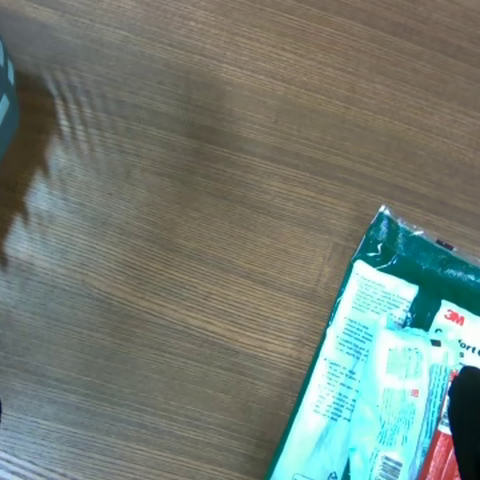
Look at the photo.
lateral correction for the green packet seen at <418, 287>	right
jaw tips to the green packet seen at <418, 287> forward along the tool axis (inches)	8.1
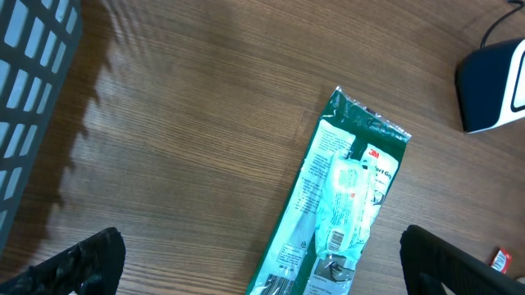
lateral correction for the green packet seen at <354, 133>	right
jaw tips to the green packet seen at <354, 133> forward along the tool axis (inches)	9.5
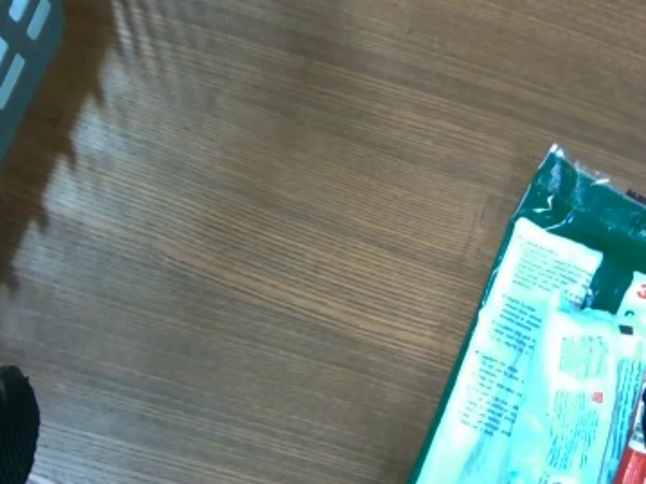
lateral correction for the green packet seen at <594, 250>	right
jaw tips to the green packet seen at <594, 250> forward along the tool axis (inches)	8.1
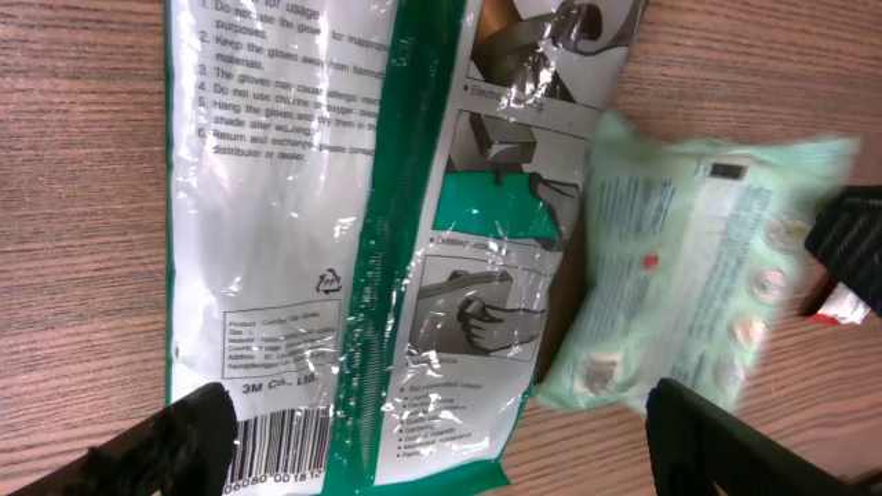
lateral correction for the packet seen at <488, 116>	right
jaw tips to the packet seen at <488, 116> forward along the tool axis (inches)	2.6
